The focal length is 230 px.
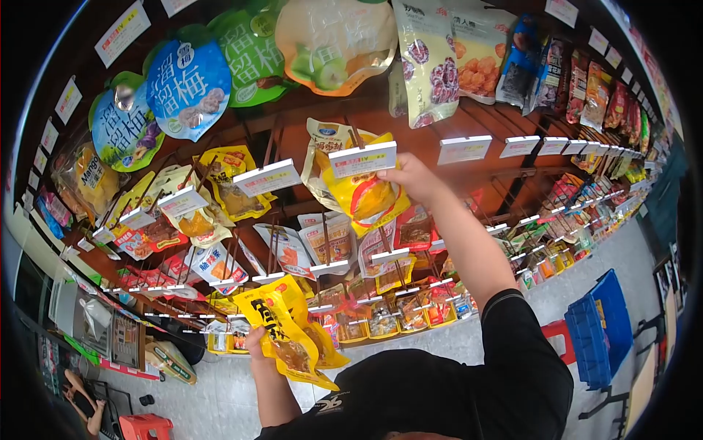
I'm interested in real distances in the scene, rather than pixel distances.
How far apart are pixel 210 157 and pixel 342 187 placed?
0.29 m

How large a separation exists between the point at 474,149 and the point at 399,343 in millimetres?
1403

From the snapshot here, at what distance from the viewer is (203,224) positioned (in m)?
0.44

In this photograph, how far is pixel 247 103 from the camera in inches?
10.62

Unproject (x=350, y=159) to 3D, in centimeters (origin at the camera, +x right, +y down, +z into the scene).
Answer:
(0.1, -7.9, 26.4)

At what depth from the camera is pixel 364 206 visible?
41.4 centimetres

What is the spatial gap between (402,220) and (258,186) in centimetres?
46.4

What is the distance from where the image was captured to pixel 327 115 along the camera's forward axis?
1.376ft

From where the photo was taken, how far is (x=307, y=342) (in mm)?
315

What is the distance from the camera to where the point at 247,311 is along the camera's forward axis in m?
0.39

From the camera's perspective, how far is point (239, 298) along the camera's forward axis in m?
0.38

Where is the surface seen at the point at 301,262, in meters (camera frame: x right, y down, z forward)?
(-0.152, 0.120, 0.707)

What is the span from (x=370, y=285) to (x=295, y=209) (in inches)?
19.29

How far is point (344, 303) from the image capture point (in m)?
0.92

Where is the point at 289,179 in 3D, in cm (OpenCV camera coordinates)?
(-7.7, -5.8, 28.2)

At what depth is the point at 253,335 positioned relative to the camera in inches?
14.56

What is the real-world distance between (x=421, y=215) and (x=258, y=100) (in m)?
0.53

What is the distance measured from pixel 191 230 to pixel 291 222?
0.28 meters
